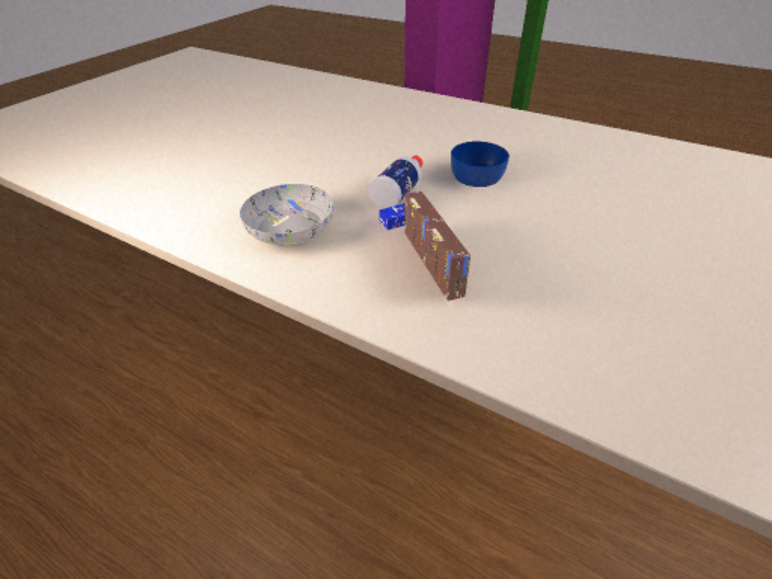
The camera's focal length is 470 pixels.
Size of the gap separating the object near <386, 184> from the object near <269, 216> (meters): 0.083 metres
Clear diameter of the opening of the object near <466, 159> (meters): 0.119 metres
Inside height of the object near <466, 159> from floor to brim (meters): 0.047 metres
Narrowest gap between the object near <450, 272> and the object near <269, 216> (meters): 0.135 metres
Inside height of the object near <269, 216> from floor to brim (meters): 0.042 metres
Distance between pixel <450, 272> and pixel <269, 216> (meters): 0.412 metres
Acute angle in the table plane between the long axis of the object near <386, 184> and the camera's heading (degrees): 29 deg
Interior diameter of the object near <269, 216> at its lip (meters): 0.170 metres
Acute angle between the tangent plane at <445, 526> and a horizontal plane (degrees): 0 deg
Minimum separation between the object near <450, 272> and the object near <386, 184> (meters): 0.069 metres
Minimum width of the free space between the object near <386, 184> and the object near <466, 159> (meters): 0.061 metres
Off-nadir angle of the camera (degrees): 48 deg
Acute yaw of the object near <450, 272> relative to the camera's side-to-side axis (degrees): 72 deg
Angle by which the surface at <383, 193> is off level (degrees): 90 deg
